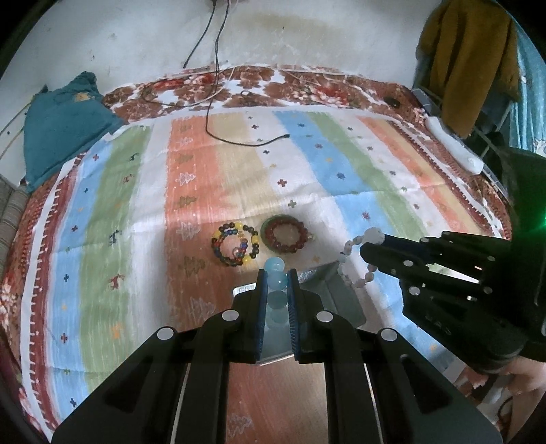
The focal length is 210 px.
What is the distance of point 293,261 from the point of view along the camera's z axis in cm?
32.5

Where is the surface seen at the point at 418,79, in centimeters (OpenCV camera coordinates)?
(91.0, -93.6, 86.6)

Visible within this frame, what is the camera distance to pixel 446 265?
124 mm

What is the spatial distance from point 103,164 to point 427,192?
0.900 meters

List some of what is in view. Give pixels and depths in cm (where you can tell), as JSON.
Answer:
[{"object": "multicolour bead bracelet", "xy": [235, 244]}, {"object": "green ring", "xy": [263, 227]}, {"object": "teal cushion", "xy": [65, 126]}, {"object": "shiny metal box", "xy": [338, 290], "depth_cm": 26.6}, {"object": "striped cloth", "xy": [143, 191], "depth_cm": 35.7}, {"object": "dark red bead bracelet", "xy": [286, 235]}]

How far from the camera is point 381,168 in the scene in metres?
0.510

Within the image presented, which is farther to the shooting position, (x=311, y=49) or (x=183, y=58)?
(x=311, y=49)

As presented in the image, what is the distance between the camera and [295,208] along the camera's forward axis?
38.3 cm

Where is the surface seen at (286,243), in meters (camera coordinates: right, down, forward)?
(0.016, 0.028, 0.343)

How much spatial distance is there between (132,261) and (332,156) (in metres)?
0.491

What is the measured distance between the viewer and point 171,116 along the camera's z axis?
533mm

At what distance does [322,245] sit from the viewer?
0.347 metres

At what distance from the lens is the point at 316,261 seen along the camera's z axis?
0.329m

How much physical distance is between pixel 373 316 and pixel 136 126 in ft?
2.465

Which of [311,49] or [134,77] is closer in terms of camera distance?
[134,77]

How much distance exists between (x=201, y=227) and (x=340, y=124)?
1.873ft

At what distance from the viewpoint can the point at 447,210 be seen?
18.40 inches

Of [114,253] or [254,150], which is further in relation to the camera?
[254,150]
